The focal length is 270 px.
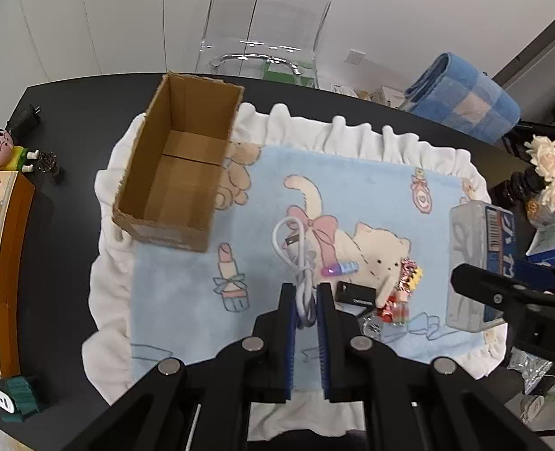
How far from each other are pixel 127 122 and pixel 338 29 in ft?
3.63

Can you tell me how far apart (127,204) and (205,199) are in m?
0.13

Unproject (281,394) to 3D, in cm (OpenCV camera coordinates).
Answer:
(0.0, 4.7, 6.5)

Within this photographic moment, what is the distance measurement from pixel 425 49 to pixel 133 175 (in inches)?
58.73

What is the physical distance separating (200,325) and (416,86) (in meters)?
0.94

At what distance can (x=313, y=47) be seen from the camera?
36.52 inches

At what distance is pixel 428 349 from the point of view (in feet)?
1.30

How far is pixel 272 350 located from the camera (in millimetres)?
77

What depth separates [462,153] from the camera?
1.779 ft

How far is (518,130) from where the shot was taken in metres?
1.89

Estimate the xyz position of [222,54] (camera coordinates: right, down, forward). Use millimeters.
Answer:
(-232, -665, 895)

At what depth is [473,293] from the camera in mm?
118

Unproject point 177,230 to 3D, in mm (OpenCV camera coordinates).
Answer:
(-98, 5, 254)

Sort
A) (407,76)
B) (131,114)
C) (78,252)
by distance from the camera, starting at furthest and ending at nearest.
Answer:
(407,76) → (131,114) → (78,252)

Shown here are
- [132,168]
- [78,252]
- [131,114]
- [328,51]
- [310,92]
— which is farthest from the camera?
[328,51]

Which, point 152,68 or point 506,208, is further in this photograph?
point 152,68

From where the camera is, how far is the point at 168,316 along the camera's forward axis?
0.34 meters

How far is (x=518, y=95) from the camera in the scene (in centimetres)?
172.6

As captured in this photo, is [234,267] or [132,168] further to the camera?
[234,267]

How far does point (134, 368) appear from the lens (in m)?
0.30

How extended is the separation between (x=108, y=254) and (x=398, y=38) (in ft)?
4.78

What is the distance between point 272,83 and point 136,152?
1.182ft

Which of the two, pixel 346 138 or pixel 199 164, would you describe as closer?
pixel 199 164
